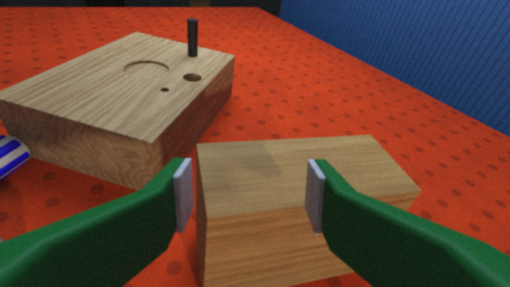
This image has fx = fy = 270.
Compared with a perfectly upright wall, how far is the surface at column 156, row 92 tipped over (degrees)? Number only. 89
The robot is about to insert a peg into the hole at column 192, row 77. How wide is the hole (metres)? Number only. 0.019
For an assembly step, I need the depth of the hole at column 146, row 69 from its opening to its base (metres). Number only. 0.003
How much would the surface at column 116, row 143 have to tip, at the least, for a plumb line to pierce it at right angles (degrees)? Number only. 90
